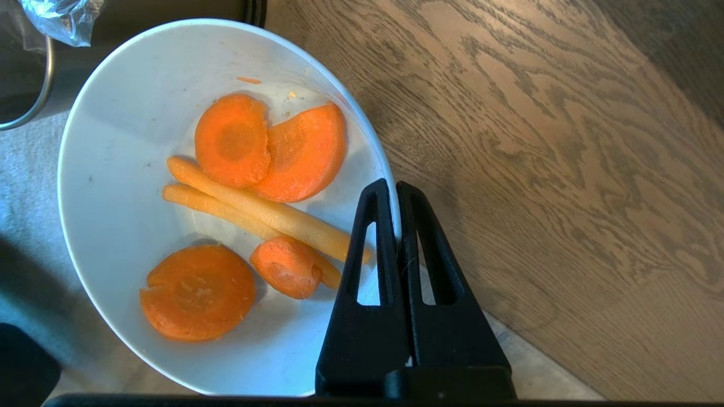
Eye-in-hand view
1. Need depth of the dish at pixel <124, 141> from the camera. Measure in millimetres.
136
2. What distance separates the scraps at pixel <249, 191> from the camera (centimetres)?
14.7
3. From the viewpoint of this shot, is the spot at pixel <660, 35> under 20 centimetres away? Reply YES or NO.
NO
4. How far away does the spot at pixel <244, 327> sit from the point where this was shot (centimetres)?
14.8
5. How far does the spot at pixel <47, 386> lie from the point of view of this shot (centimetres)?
101.3
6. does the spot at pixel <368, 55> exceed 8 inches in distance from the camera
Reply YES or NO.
YES
